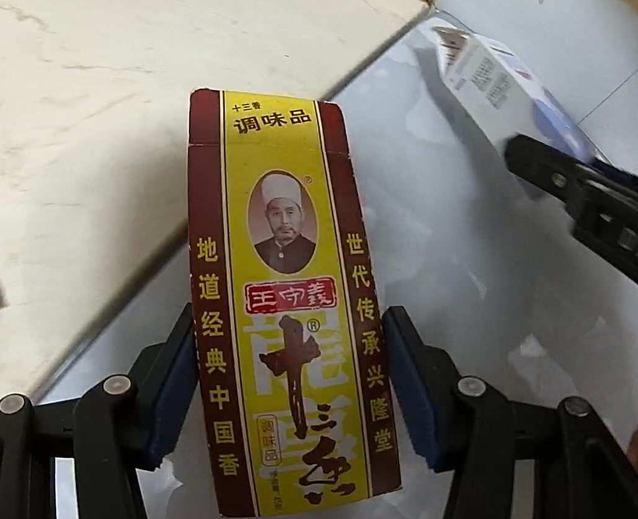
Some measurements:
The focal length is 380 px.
estimated 3D distance, the spot at (570, 147) to the spot at (105, 107)	21 cm
the spot at (575, 15) vs the spot at (7, 416) closest	the spot at (7, 416)
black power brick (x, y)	no black power brick in view
white tabletop in view	true
